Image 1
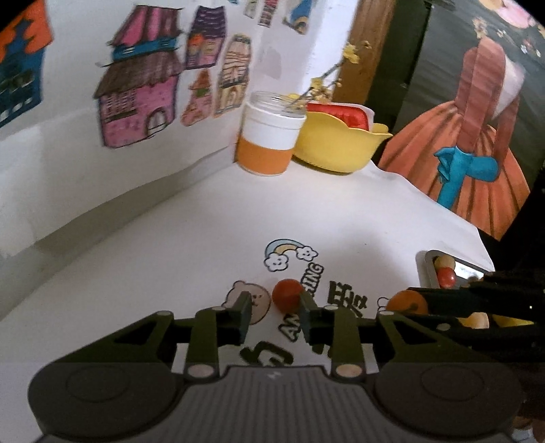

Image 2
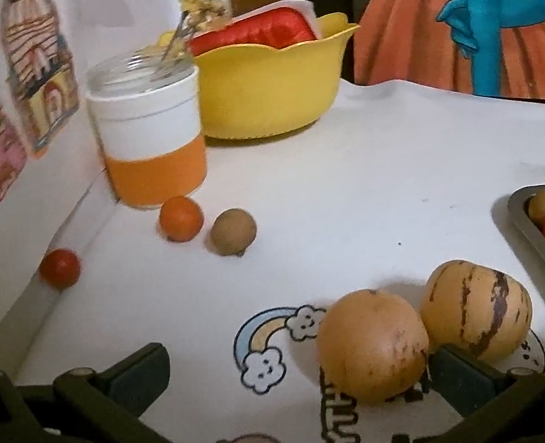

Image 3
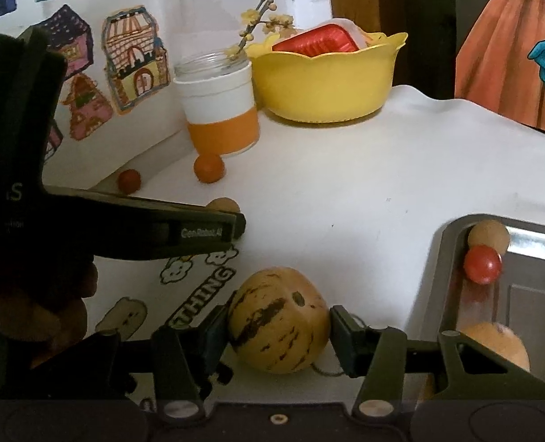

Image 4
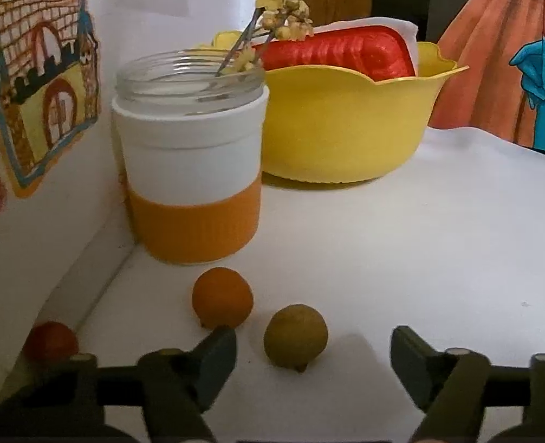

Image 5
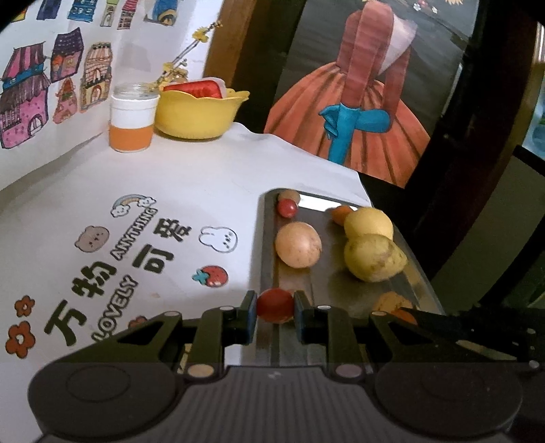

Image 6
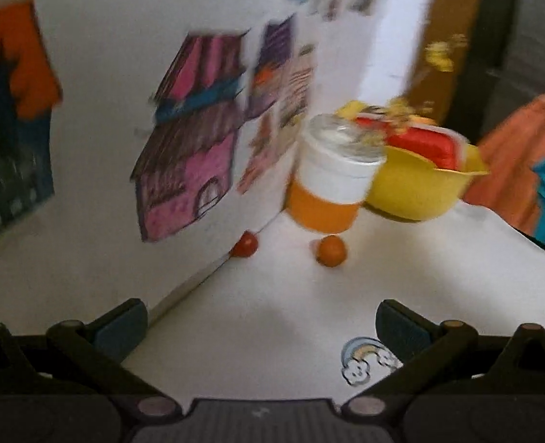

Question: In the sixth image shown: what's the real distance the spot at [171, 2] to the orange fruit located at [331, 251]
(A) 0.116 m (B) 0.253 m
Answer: B

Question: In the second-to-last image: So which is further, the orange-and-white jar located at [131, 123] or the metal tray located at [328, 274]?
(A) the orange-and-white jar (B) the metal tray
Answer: A

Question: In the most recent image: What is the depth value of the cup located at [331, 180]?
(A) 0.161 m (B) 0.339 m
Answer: B

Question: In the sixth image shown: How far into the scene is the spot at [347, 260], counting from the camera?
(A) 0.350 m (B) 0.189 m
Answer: A

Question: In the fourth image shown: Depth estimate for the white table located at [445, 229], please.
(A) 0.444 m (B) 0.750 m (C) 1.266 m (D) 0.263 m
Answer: D

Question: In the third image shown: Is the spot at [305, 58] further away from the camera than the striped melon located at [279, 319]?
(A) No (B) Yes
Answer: B

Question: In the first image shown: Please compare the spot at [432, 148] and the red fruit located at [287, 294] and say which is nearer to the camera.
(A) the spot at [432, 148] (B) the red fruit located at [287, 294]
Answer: B

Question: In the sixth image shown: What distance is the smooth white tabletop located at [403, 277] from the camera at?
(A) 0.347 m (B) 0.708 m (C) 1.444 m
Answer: A

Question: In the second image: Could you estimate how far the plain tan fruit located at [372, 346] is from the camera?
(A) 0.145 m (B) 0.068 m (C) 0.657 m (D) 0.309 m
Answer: A

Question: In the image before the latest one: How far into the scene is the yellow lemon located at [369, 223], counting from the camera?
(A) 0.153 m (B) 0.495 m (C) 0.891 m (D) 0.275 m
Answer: D

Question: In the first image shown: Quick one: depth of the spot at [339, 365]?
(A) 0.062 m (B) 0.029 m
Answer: A

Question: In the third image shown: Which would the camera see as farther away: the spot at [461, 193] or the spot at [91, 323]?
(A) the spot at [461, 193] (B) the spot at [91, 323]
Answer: A

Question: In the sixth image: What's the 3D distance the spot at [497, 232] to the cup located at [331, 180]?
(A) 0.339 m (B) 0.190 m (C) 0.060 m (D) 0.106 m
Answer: A

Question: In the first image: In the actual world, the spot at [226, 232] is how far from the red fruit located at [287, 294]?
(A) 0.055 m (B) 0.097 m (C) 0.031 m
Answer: B

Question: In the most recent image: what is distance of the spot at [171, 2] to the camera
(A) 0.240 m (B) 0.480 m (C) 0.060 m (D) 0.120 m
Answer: D

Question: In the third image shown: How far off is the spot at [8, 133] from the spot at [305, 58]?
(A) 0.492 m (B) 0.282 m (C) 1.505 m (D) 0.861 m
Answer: B

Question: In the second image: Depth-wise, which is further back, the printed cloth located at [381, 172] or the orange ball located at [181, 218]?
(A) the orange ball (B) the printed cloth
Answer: B

